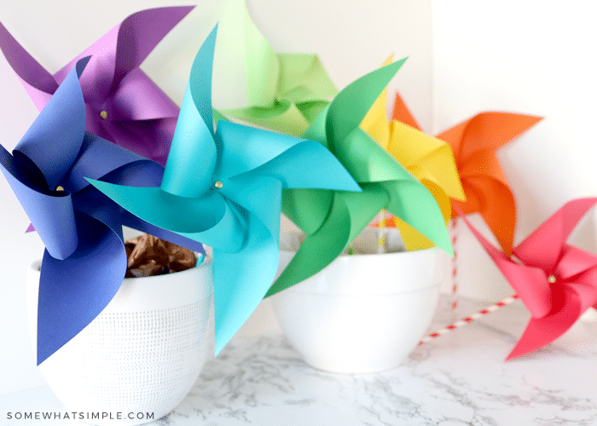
1. How far off is the paper craft at (228, 195) from whoever took this picture? Roughly is fine. Spell it out.
Sixty-four centimetres.
2. Where along the depth axis is the red and white striped straw at (469, 319), counting from the camera? Roughly is fine. Spell it out.
Eighty centimetres.
3. Estimate the distance between the camera and pixel (13, 84). Roughly is fine. Spell it out.
Sixty-seven centimetres.
4. Please compare the orange pinwheel at (481, 165) and the yellow pinwheel at (417, 163) and say which is nearer to the camera.
The yellow pinwheel.
5. How far off is pixel (222, 261) from whoever took this picture? Roughly is fine. Spell it out.
Sixty-four centimetres.
